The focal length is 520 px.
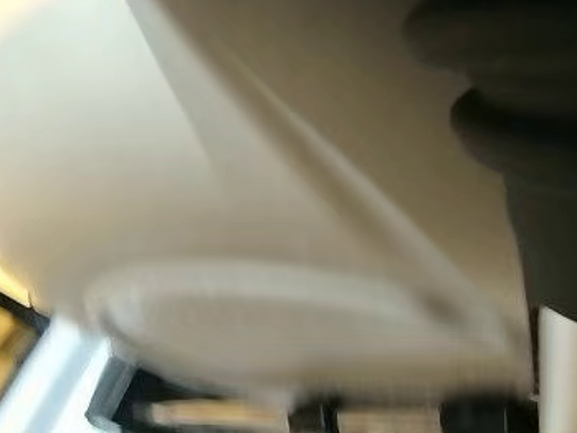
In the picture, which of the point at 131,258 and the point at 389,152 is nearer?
the point at 389,152

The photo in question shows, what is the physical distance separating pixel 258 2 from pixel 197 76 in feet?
0.074

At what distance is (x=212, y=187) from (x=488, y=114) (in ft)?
0.255

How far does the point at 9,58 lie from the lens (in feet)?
0.404

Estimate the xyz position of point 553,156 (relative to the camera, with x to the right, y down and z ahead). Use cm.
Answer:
(3.2, -0.7, 6.3)

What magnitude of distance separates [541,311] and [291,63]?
6.2cm

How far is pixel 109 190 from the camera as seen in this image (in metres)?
0.141

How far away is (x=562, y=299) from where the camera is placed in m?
0.081

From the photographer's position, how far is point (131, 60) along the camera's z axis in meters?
0.110

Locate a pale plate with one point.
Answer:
(172, 176)

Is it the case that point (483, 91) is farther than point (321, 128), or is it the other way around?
point (321, 128)

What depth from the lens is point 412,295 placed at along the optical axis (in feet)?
0.469

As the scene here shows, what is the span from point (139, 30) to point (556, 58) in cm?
7.6

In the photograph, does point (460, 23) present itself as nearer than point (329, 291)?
Yes

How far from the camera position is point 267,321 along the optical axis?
0.168m

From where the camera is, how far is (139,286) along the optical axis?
0.164 metres

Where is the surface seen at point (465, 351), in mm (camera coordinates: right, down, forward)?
(53, 40, 153)

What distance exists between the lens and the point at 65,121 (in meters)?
0.129
